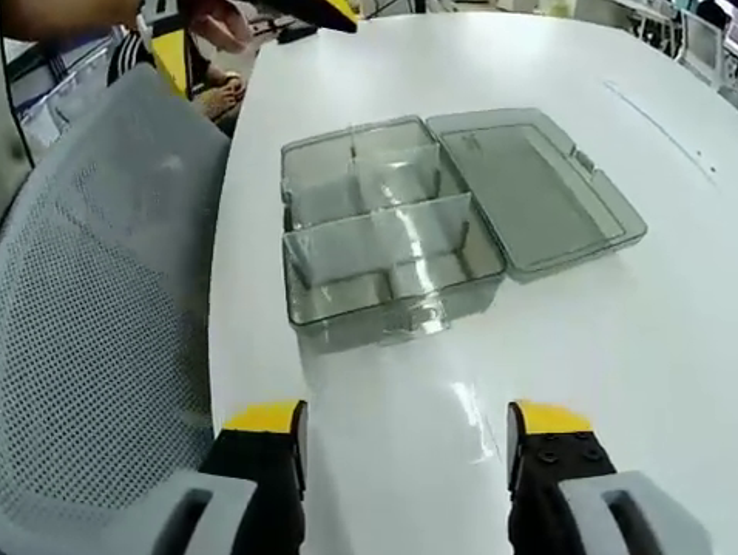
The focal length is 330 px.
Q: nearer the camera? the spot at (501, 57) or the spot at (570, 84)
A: spot at (570, 84)
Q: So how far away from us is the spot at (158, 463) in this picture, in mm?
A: 144
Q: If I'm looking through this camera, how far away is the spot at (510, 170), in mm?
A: 233
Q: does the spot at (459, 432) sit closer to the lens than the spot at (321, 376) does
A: Yes
